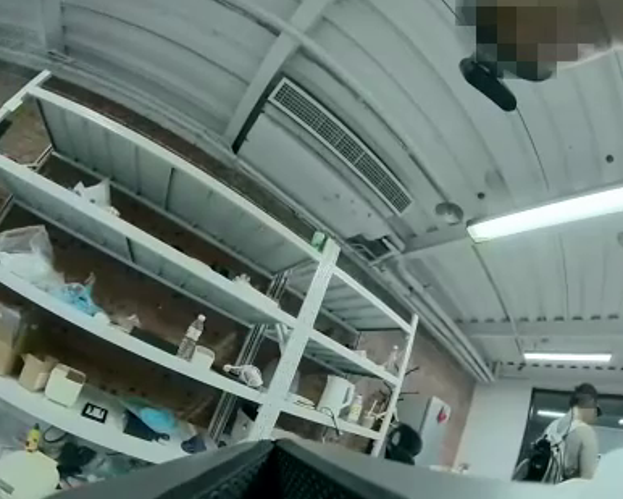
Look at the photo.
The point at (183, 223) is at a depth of 154.1 cm.
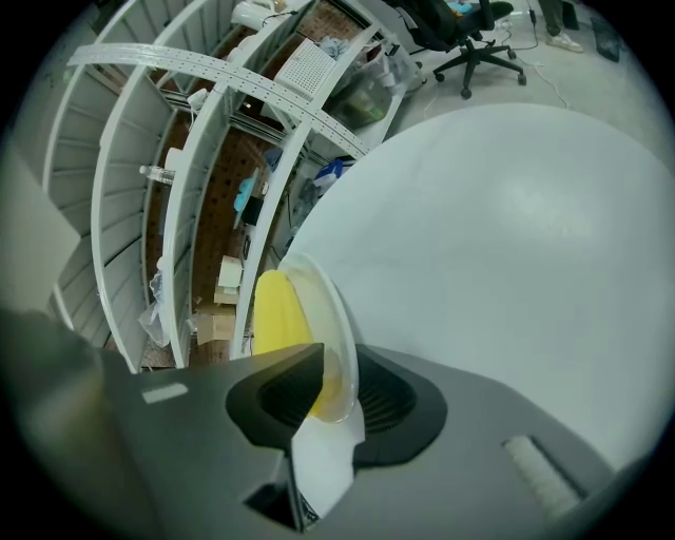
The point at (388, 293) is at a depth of 10.8 cm.
